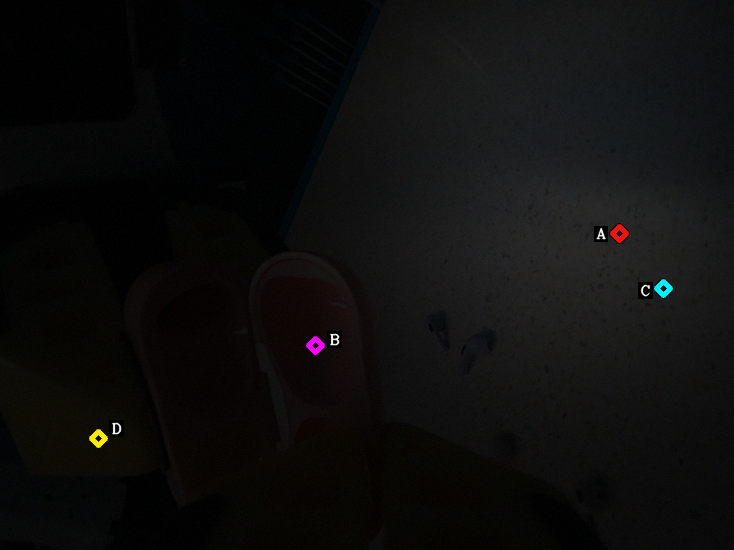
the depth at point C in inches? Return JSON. {"result_in": 9.1}
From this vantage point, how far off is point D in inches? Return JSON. {"result_in": 3.3}
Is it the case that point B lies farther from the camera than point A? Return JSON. {"result": false}
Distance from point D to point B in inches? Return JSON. {"result_in": 1.7}
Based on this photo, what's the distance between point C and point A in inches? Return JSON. {"result_in": 1.7}
